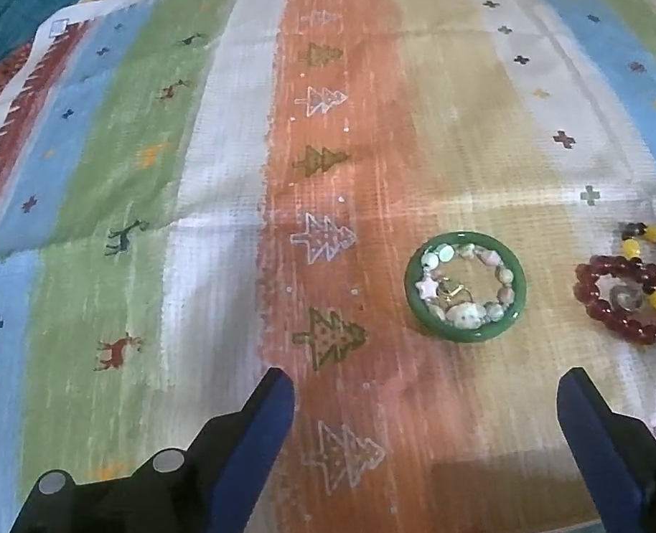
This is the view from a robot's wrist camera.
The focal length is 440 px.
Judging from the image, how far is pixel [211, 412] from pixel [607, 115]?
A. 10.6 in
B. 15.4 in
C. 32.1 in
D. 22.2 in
B. 15.4 in

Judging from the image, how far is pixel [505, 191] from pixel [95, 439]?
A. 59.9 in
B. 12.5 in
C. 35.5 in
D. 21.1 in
B. 12.5 in

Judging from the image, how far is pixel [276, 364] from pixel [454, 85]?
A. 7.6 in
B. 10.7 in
B. 10.7 in

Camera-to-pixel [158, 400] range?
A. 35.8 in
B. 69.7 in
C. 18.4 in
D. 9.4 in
D. 9.4 in

